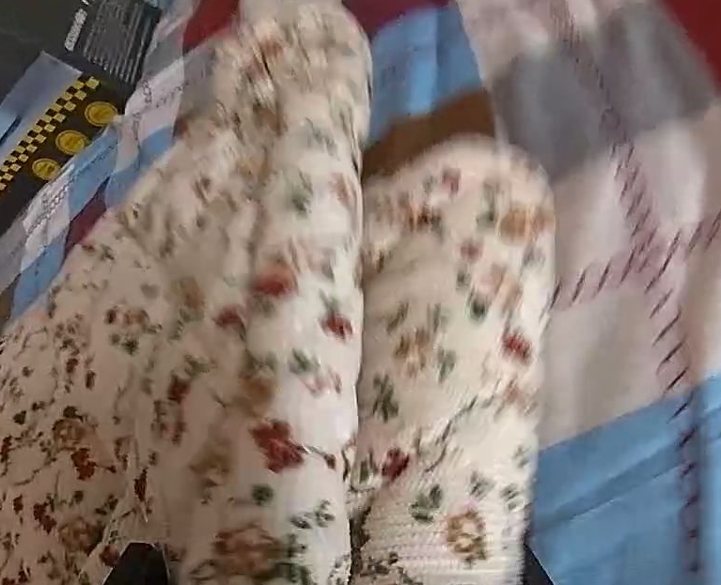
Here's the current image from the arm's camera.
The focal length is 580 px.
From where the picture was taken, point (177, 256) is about 14 cm away.
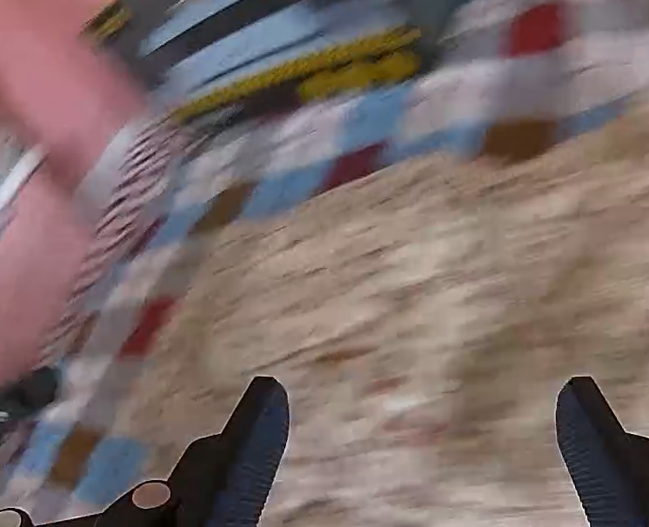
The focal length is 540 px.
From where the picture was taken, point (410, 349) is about 28 cm away.
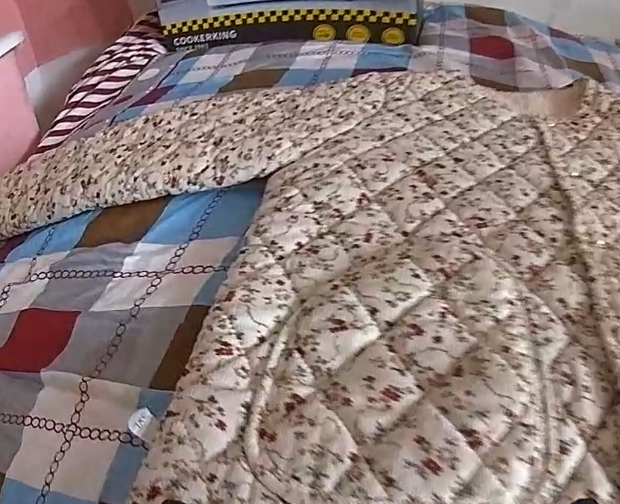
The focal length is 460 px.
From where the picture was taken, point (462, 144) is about 41 cm away.
